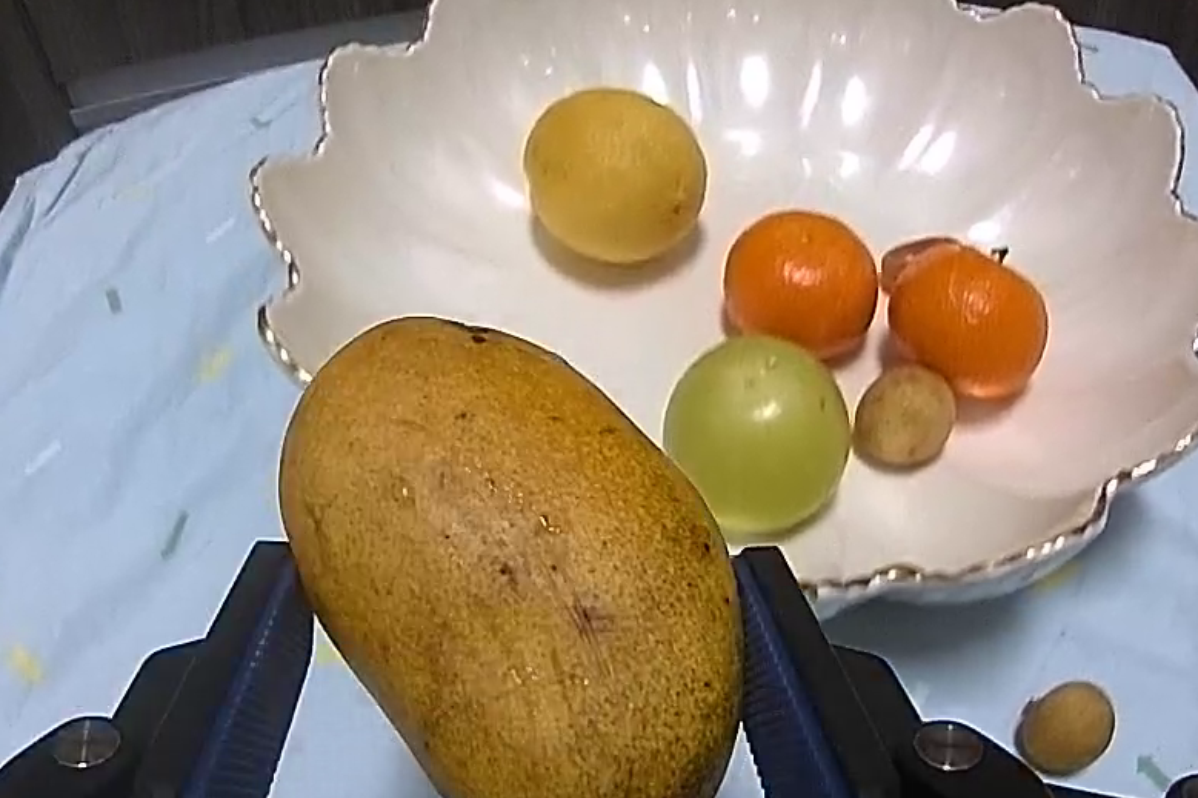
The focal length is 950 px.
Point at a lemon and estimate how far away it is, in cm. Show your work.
Pixel: (615, 176)
Edges: (523, 177), (706, 177)
Size in the image = 706 - 523 = 183 px
Physical size ≈ 5.5 cm
Distance from the camera = focal length × physical size / size in the image = 950 × 5.5 / 183 = 28.6 cm
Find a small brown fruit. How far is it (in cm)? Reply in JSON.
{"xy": [905, 414], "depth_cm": 23.0}
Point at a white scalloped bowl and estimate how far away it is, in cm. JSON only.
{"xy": [1112, 203], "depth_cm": 25.6}
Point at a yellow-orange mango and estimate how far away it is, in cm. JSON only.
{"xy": [520, 603], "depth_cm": 9.8}
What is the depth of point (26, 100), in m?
0.563
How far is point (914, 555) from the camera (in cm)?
21.6
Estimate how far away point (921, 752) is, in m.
0.072
